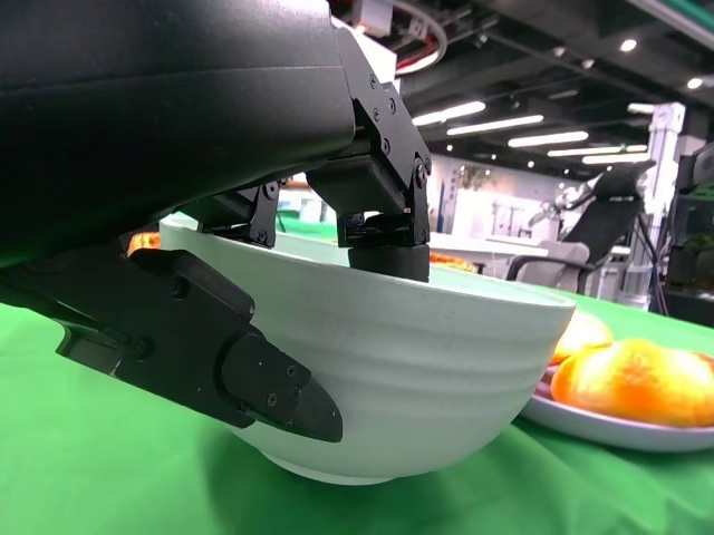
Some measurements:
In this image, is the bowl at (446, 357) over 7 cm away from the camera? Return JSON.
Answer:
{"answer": true}
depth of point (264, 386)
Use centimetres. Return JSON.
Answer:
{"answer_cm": 11.3}
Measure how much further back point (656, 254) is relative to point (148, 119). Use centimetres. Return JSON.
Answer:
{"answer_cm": 233.9}
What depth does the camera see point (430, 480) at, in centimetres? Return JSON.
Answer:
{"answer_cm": 21.8}
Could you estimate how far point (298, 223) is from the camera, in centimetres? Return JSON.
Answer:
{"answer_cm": 103.6}
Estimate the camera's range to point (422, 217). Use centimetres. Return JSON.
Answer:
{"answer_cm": 17.3}
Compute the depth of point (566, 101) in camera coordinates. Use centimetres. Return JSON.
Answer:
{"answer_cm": 572.8}
